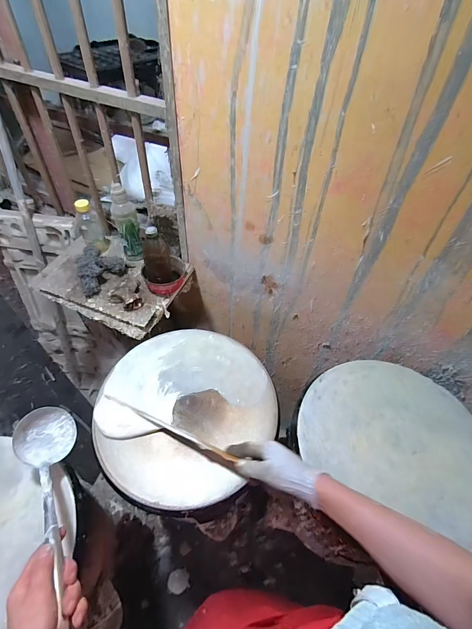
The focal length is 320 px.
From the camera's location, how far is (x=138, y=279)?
0.972 meters

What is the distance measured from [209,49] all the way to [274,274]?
0.531 m

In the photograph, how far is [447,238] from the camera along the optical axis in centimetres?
63.4

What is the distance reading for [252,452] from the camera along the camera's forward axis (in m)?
0.568

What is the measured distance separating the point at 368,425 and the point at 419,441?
0.099m

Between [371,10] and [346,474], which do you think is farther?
[346,474]

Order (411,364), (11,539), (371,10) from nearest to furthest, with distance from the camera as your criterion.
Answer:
(371,10) → (11,539) → (411,364)

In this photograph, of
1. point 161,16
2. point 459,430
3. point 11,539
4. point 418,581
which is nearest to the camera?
point 418,581

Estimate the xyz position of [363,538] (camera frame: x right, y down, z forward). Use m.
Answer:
(0.171, 0.300, 0.428)

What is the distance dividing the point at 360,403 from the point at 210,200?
62.4 centimetres

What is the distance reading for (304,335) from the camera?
104.0cm

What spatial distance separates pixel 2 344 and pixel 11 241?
603 millimetres

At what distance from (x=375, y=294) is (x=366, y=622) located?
0.680 meters

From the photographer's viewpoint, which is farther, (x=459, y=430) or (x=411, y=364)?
(x=411, y=364)

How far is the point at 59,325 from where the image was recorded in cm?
152.8

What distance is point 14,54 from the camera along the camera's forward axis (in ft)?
2.965

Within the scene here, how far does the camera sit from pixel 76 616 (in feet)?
1.249

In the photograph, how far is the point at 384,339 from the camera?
2.988 feet

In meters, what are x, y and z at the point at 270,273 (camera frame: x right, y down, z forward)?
(0.099, -0.120, 0.927)

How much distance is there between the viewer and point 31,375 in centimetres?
97.8

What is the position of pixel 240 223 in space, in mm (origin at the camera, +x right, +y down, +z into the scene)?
(13, -244, 842)

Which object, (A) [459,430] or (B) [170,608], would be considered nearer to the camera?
(A) [459,430]

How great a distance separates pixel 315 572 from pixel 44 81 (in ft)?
6.391
